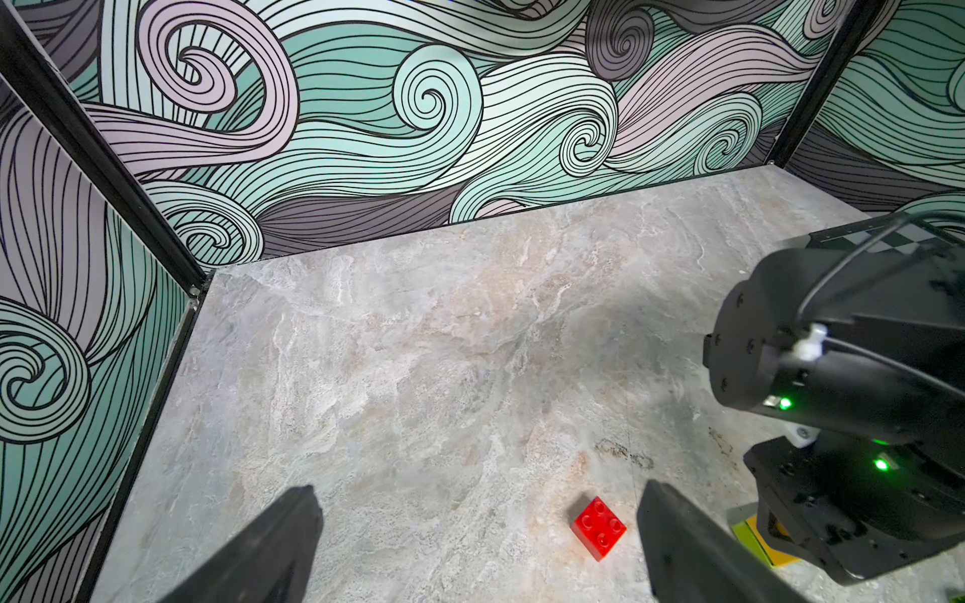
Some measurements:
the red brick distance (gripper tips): 25.3 cm
